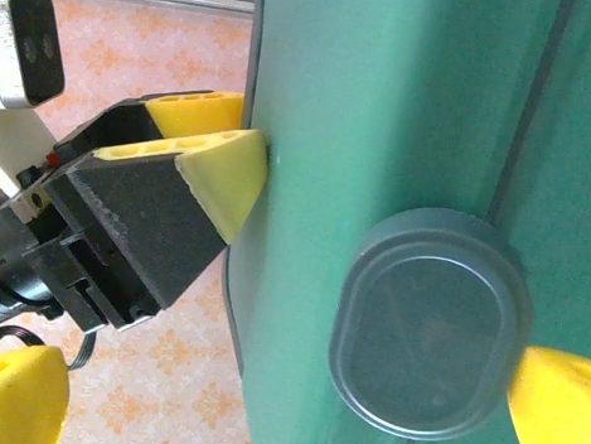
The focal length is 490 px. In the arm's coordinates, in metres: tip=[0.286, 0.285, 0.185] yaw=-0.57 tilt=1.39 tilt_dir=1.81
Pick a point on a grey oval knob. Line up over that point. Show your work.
Grey oval knob: pixel (427, 323)
Spot straight below the gripper: (366, 369)
Gap right in the picture ≈ 0.008 m
Gap up in the picture ≈ 0.009 m
Picture right, in the arm's axes = (cos(yaw), sin(yaw)) = (cos(-0.57), sin(-0.57)) = (0.842, -0.540)
Picture up, in the arm's axes = (-sin(yaw), cos(yaw)) = (0.540, 0.842)
Move = gap right * picture right + gap up * picture up = 0.008 * (0.842, -0.540) + 0.009 * (0.540, 0.842) = (0.012, 0.003) m
Goal = tip + move = (0.286, 0.285) + (0.012, 0.003) = (0.298, 0.288) m
Length of the move = sqrt(0.012^2 + 0.003^2) = 0.012 m
Lined up to begin with (within 0.02 m)? 0.012 < 0.02, so yes
